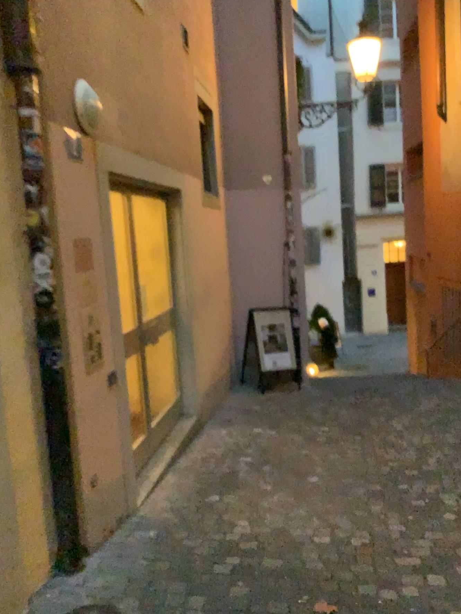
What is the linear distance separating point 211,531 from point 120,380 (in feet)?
3.50

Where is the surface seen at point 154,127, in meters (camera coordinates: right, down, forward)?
(-0.63, -1.48, 4.54)

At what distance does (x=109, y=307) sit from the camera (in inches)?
136

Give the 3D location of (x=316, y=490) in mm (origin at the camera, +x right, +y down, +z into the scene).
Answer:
(594, 1272, 3909)

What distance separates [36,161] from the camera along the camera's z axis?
2653mm

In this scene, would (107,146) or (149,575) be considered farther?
(107,146)

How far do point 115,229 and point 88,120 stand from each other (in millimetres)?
795

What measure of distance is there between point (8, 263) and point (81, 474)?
1.23 m

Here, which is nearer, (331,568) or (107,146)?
(331,568)

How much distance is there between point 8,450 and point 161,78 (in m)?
3.52

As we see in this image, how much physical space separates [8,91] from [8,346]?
1130 millimetres

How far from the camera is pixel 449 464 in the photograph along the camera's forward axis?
4329 millimetres

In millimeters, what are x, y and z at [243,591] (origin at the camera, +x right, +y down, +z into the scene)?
(57, 1295, 2571)

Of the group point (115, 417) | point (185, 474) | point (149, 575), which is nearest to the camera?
point (149, 575)

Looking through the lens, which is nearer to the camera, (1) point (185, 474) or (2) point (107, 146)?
(2) point (107, 146)

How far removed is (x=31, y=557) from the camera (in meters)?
2.55

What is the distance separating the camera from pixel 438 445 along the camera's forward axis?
4.82 meters

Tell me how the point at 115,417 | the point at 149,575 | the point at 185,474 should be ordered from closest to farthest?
the point at 149,575 → the point at 115,417 → the point at 185,474

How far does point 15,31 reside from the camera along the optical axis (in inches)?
97.2

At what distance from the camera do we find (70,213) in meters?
2.96

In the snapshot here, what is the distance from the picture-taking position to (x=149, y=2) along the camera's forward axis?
442 centimetres

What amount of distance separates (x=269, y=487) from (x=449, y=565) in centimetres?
147

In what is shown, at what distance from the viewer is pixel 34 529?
258 cm
